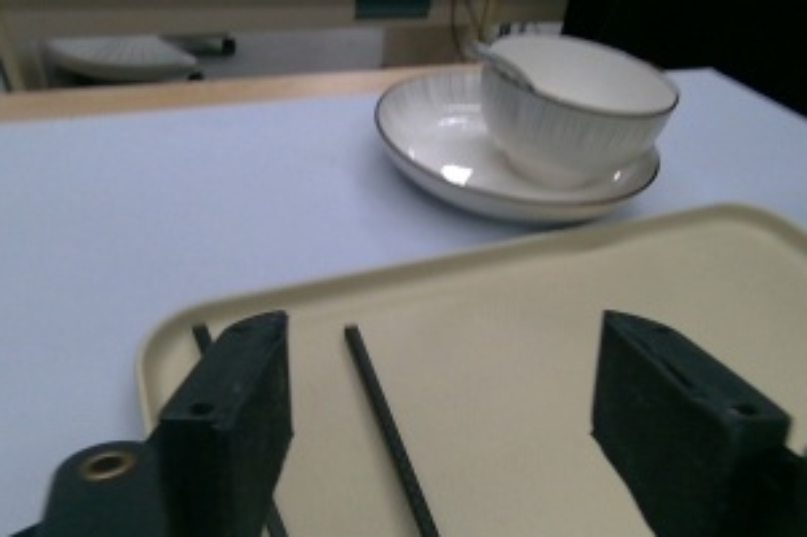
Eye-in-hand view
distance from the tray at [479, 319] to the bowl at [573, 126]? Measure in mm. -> Around 120mm.
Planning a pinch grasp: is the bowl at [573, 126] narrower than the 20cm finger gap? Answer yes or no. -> yes
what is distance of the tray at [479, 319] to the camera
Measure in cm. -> Depth: 27.5cm.
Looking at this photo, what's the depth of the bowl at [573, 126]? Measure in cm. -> That's 30.6cm.
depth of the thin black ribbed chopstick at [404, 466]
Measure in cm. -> I'd say 20.9cm.
